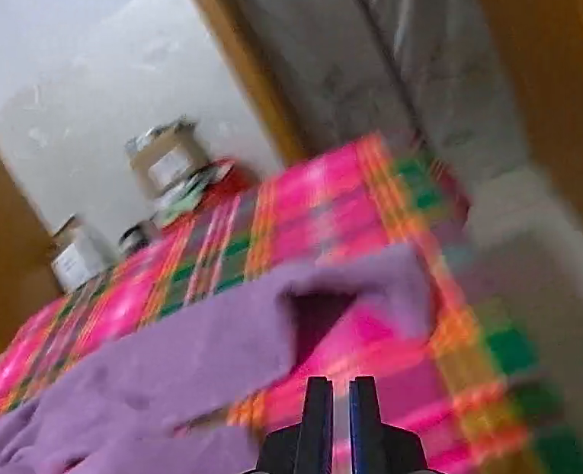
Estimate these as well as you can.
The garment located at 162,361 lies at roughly 398 millimetres from the camera.
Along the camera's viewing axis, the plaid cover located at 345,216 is 477 millimetres out.
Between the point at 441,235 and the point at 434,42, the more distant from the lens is the point at 434,42.
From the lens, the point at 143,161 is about 1427 millimetres away.
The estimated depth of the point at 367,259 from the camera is 295 millimetres.
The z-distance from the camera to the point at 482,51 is 1554 millimetres.
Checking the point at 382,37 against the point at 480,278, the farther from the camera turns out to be the point at 382,37.
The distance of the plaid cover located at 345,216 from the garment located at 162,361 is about 228 millimetres.
